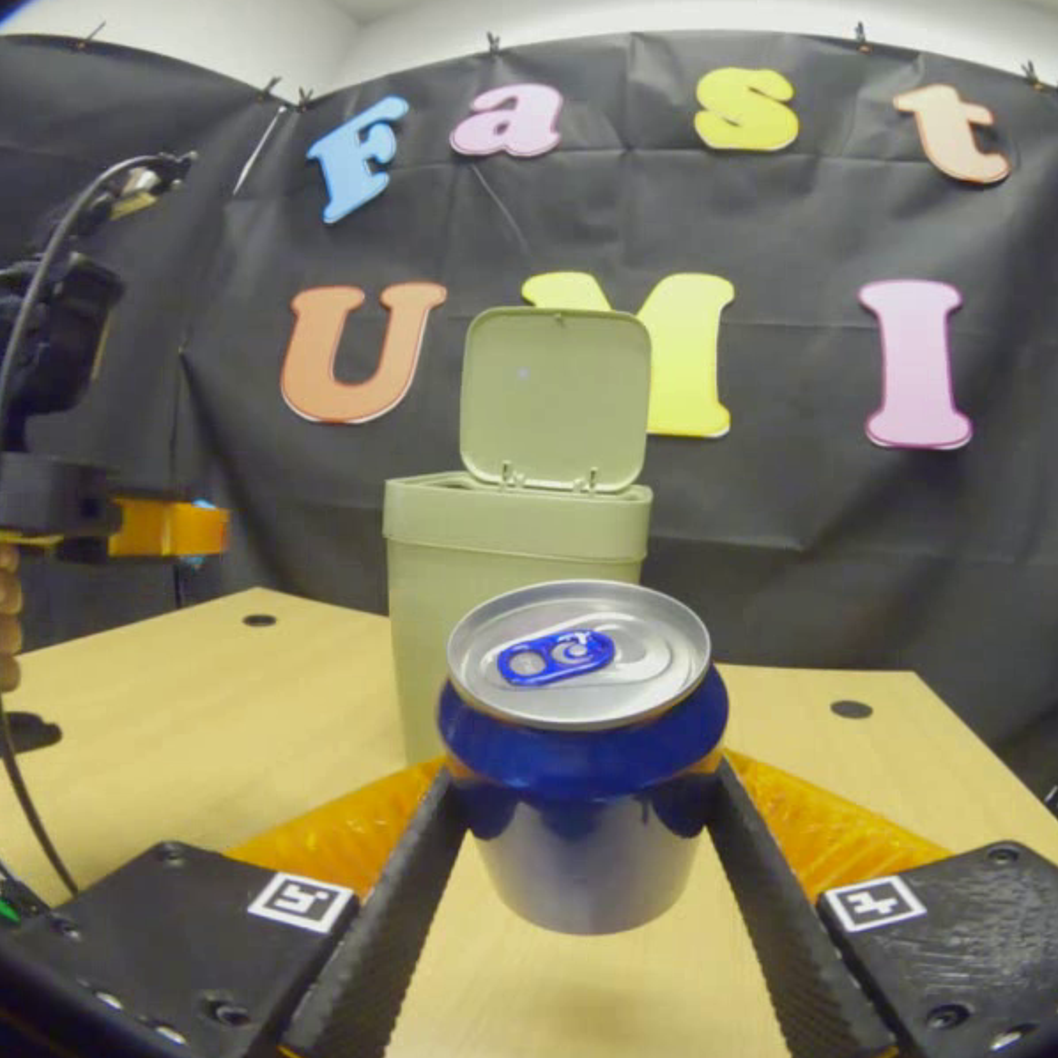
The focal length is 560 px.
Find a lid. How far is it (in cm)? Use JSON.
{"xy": [552, 358], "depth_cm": 54.7}
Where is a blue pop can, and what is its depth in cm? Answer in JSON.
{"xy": [582, 703], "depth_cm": 9.6}
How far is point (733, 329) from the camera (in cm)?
82.0
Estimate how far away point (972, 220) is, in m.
0.652
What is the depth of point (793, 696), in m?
0.674
